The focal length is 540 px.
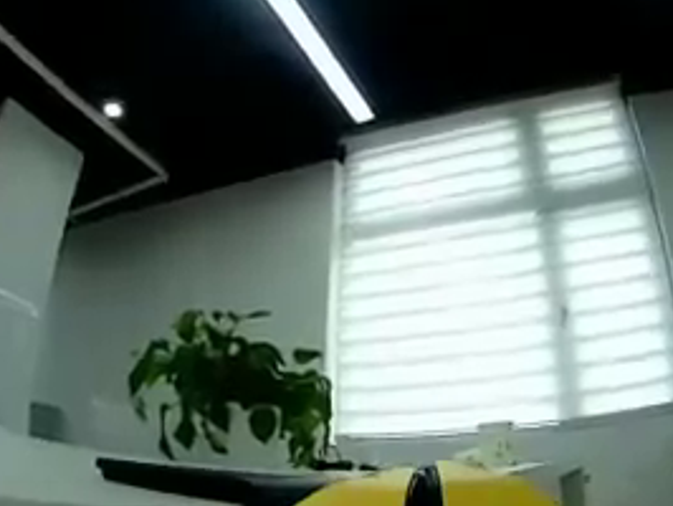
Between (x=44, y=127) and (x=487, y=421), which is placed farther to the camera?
(x=44, y=127)

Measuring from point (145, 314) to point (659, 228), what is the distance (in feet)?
10.516

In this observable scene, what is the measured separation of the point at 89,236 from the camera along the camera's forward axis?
4293mm

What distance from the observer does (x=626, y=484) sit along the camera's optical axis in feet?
6.248

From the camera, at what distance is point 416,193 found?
3.034 m

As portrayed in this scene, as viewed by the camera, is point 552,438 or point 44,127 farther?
point 44,127

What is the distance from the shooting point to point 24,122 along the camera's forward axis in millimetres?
2955

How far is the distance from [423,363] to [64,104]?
282.2 cm

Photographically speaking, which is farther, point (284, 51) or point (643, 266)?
point (284, 51)

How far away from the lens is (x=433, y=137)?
313.3 cm

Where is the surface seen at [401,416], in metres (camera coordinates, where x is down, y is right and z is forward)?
(0.809, 0.299, 2.567)

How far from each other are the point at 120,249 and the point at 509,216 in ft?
9.612

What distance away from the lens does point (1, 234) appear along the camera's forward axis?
2724 mm

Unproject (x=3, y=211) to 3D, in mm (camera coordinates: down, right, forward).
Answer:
(-196, -2006, 2761)

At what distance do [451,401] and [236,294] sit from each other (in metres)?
1.466

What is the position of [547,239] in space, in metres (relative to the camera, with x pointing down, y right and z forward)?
(-0.061, 1.049, 2.541)

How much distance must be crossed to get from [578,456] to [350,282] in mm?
1534

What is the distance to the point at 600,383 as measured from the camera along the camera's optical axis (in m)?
2.156

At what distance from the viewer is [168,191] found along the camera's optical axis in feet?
13.282

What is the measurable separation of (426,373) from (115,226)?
2.857 metres

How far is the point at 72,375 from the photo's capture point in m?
3.709
